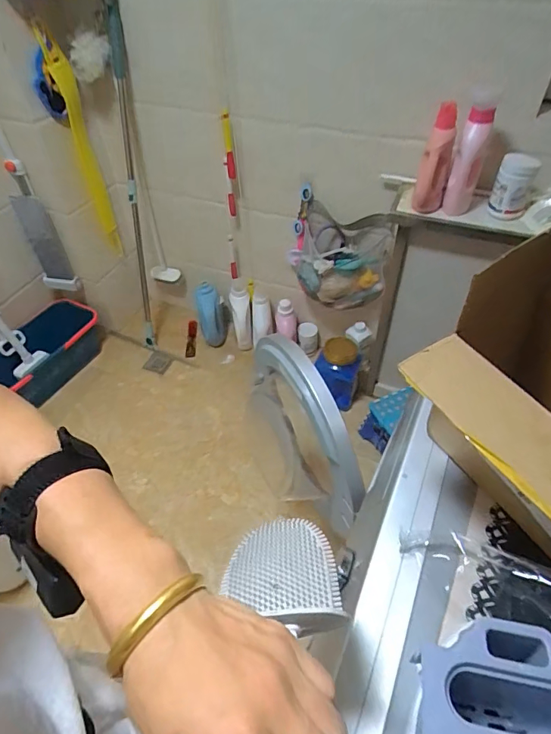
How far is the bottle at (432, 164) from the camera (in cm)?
108.0
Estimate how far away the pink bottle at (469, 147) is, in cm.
105.1
